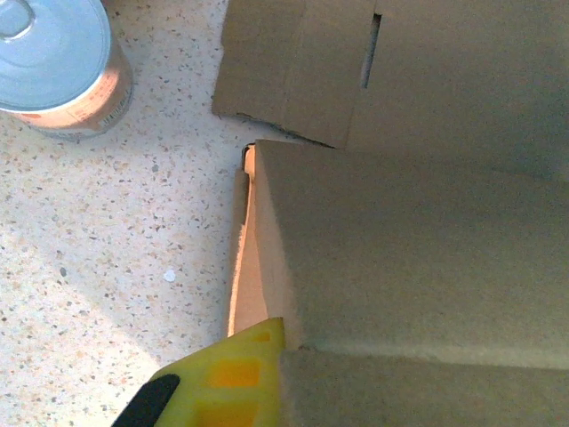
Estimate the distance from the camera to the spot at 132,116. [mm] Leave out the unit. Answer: 225
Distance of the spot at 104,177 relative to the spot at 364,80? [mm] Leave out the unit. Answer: 198
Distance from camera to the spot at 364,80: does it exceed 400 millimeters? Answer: No.
